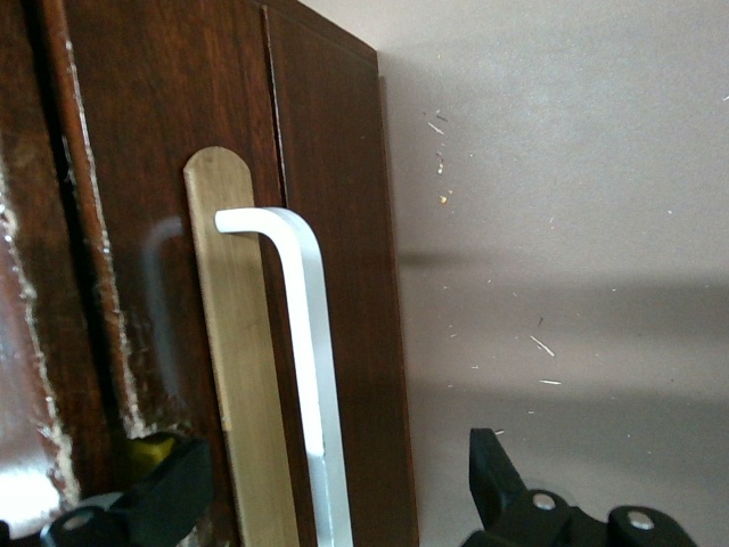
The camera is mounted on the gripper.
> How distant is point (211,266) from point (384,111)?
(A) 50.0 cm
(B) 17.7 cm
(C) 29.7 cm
B
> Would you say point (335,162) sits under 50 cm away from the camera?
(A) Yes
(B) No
A
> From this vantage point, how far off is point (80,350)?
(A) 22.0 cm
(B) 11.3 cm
B
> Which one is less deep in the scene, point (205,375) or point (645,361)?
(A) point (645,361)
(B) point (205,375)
B
